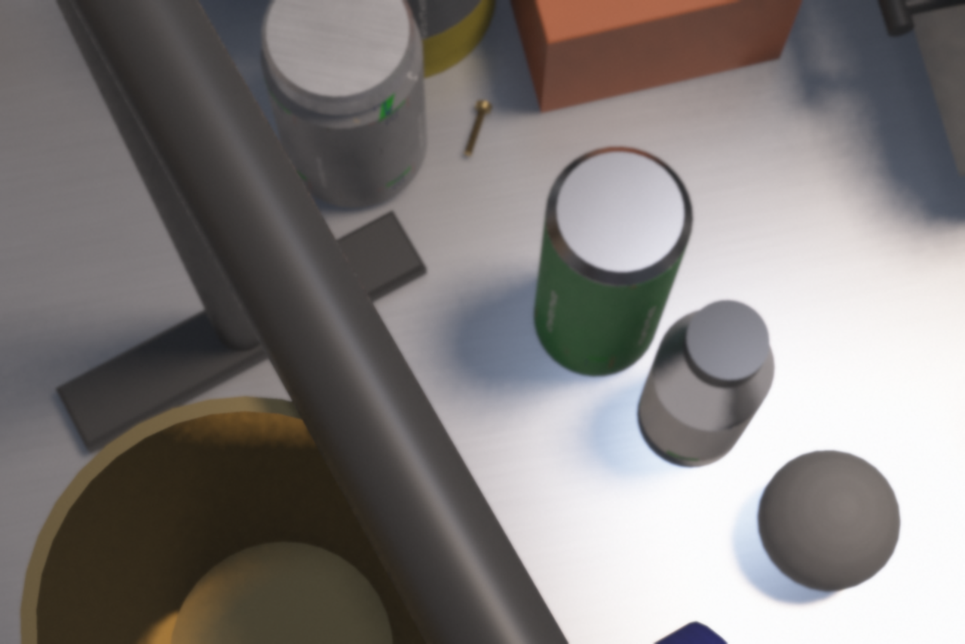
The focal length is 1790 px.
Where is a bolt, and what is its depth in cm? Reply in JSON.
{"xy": [478, 122], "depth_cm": 78.6}
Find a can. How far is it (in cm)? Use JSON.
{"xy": [609, 259], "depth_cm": 63.2}
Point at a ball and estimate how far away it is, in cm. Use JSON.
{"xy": [829, 519], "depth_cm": 68.5}
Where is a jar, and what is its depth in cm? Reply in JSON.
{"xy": [347, 95], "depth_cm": 67.1}
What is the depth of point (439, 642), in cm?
31.5
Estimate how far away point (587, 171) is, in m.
0.641
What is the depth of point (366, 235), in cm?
76.3
